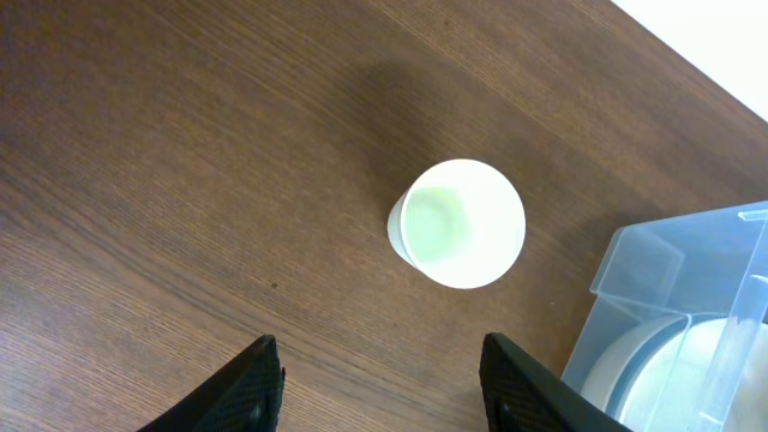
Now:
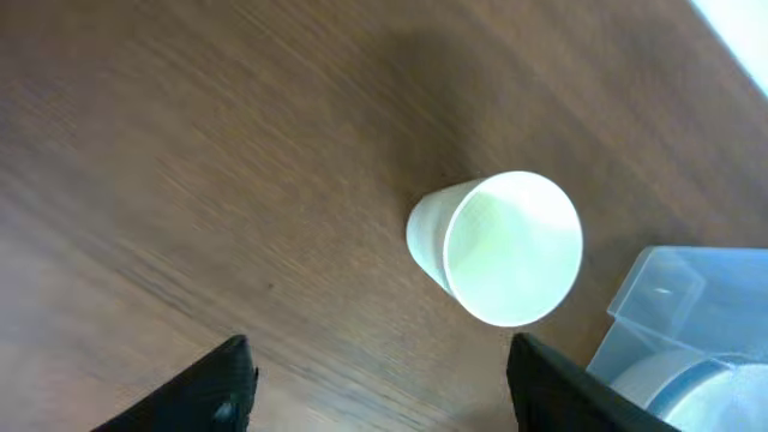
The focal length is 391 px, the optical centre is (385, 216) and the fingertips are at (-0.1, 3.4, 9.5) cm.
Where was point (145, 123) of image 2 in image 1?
[167, 161]
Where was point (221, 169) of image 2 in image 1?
[228, 192]
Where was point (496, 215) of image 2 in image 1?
[458, 204]
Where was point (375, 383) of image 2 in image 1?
[375, 367]
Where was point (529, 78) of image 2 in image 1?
[482, 90]
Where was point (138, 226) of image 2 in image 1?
[165, 242]
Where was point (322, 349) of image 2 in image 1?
[324, 338]
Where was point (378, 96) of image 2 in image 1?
[352, 121]
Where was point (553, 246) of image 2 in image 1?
[504, 222]
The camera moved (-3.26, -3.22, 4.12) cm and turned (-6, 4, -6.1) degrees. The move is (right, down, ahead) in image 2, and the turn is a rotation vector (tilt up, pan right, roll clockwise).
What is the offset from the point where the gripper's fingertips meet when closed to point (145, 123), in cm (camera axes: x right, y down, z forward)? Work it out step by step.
In image 1: (167, 161)
Lens distortion: small
With the camera's turn undone = (167, 161) rotated by (6, -4, 6.1) degrees = (134, 89)
Disparity in y = 89 − 123 = -34 px
Pixels from centre = 89 − 216 = -127 px
Depth = (focal length × move down − pixels from centre × move ahead) / disparity = (391 × (-3.22) − (-127) × 4.12) / (-34) = (-1259.02 − (-523.24)) / (-34) = -735.78 / (-34) = 21.6 cm
Right of the camera ≈ -13.4 cm
Down from the camera ≈ -5.3 cm
Offset = (right, down, depth) − fingertips = (-13.4, -5.3, 21.6) − (-0.1, 3.4, 9.5) = (-13.3, -8.7, 12.1) cm
If I closed now, would that point be between the fingertips? no
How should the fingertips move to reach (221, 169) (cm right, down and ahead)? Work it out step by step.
In image 1: (228, 192)
Lens distortion: small
With the camera's turn undone = (228, 192) rotated by (6, -4, 6.1) degrees = (199, 130)
Disparity in y = 130 − 169 = -39 px
Pixels from centre = 130 − 216 = -86 px
Depth = (focal length × move down − pixels from centre × move ahead) / disparity = (391 × (-3.22) − (-86) × 4.12) / (-39) = (-1259.02 − (-354.32)) / (-39) = -904.7 / (-39) = 23.2 cm
Right of the camera = (x − centre x) × depth / focal length = (221 − 385) × 23.2 / 391 = -9.7 cm
Down from the camera = (y − centre y) × depth / focal length = (169 − 216) × 23.2 / 391 = -2.8 cm
Offset = (right, down, depth) − fingertips = (-9.7, -2.8, 23.2) − (-0.1, 3.4, 9.5) = (-9.6, -6.2, 13.7) cm
If I closed now, would that point be between the fingertips? no
